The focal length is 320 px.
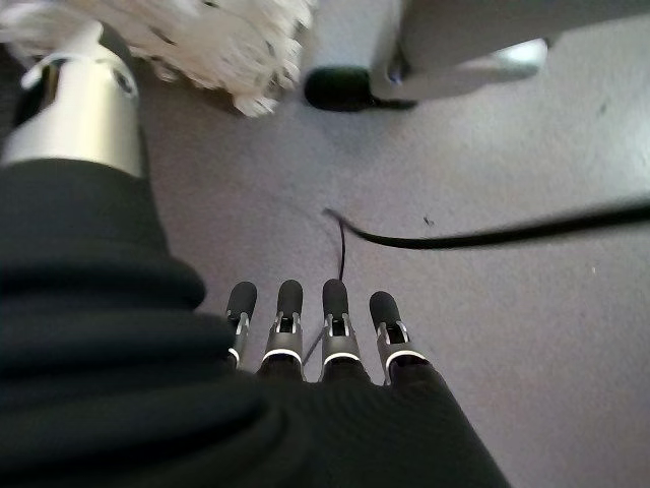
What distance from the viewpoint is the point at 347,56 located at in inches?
17.80

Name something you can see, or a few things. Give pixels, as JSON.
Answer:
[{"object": "cushion", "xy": [204, 46]}]

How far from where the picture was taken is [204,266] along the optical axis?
56.4 centimetres

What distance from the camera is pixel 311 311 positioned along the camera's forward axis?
1.860ft

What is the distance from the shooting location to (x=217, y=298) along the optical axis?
0.575 meters

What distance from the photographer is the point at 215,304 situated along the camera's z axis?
57.9cm

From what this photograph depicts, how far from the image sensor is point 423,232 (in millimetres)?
505

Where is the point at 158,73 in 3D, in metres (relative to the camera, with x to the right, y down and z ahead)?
(-0.215, -0.227, 0.484)

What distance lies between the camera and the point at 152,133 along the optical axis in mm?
514

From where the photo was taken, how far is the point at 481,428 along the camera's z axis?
1.937 feet
